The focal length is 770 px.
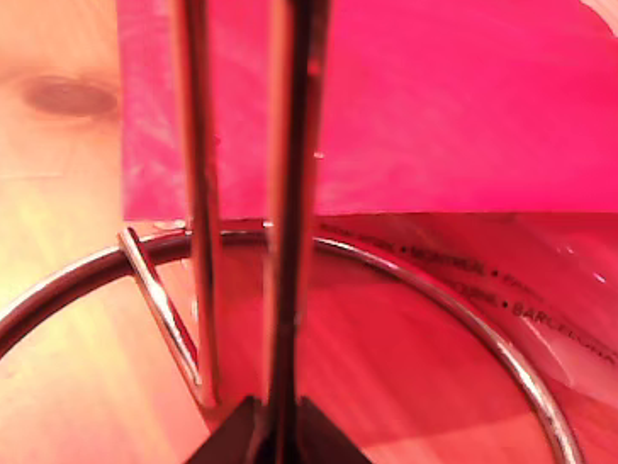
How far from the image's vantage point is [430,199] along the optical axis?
0.192 m

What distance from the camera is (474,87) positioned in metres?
0.230

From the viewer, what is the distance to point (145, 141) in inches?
8.32

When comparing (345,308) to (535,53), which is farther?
(535,53)

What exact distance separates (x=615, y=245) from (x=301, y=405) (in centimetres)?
10.1

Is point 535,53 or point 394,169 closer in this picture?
point 394,169

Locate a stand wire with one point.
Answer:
(194, 104)

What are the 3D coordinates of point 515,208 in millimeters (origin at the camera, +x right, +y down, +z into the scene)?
(50, -6, 192)

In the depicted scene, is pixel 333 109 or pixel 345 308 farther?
pixel 333 109

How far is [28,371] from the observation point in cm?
16.5

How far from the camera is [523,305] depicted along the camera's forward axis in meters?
0.183

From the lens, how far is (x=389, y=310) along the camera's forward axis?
182mm

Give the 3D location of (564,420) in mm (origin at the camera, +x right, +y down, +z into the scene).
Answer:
(53, 40, 163)

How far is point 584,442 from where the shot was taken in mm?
162

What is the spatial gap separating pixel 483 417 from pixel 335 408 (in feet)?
0.103

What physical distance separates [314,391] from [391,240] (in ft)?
0.154

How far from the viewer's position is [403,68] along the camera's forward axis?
0.769ft

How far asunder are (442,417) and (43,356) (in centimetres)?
8.8
